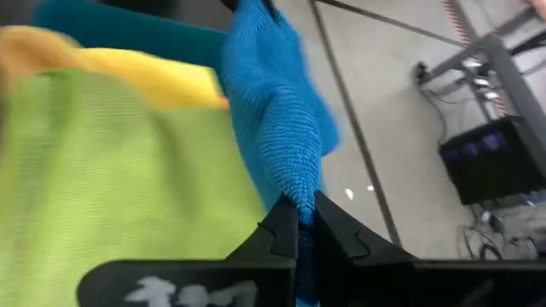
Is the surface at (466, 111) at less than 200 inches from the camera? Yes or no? Yes
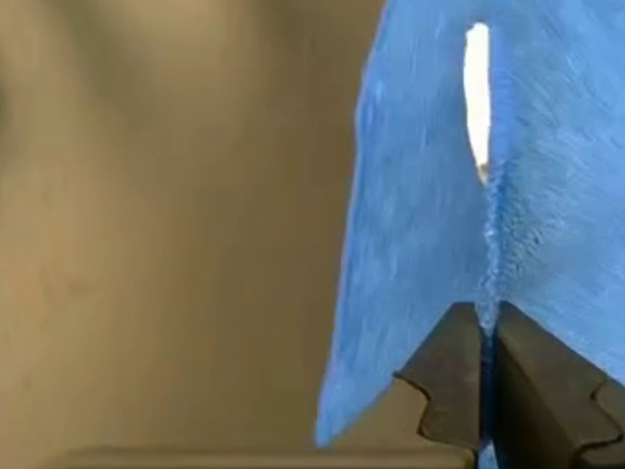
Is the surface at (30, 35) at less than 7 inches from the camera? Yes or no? No
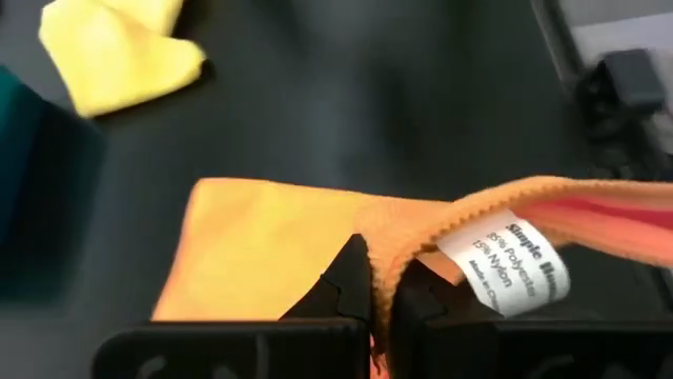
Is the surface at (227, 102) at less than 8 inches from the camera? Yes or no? No
